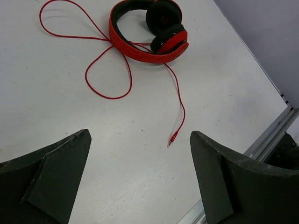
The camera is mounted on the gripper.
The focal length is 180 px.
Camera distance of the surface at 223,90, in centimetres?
52.0 cm
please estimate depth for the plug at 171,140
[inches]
15.4 in
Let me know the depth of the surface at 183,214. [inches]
13.8 in
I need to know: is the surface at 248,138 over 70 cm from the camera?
No
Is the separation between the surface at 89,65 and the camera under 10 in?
No
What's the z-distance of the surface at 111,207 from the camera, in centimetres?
30.4 cm
